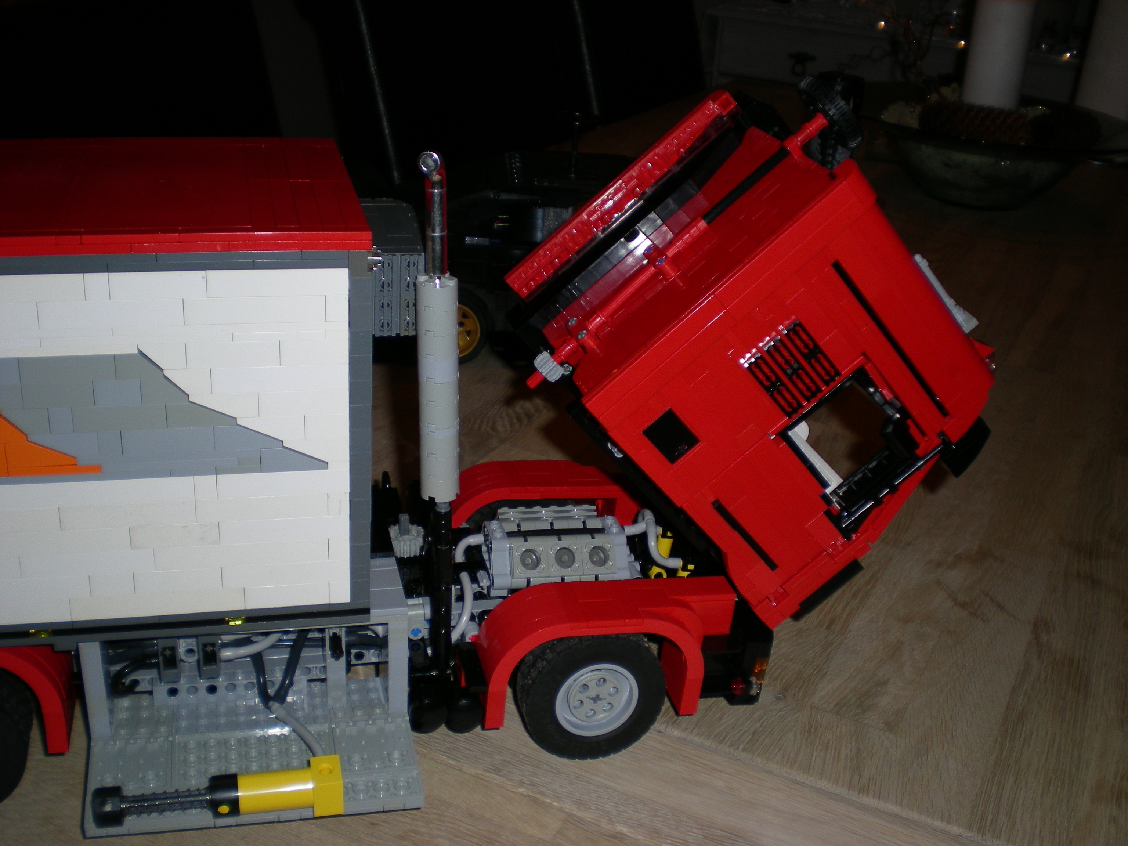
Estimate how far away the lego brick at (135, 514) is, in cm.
45.4
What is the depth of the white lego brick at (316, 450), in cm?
46.1
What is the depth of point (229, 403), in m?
0.45
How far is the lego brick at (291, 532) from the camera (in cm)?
47.1
